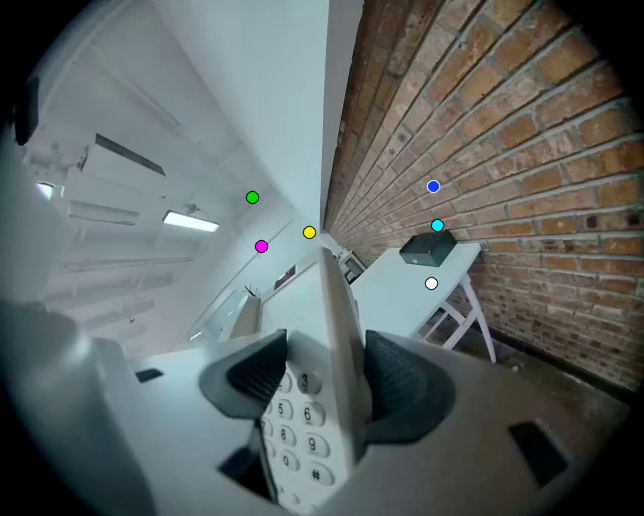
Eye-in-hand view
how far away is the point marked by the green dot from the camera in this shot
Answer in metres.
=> 3.23 metres
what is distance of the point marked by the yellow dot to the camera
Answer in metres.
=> 3.57 metres
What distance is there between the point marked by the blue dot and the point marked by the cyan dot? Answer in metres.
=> 0.19 metres
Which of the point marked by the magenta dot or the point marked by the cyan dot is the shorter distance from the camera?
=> the point marked by the cyan dot
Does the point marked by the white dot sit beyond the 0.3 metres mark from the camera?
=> yes
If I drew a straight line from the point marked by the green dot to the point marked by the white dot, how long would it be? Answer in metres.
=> 3.76 metres
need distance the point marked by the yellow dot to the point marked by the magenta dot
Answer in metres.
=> 1.22 metres
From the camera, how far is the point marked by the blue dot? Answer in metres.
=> 0.44 metres
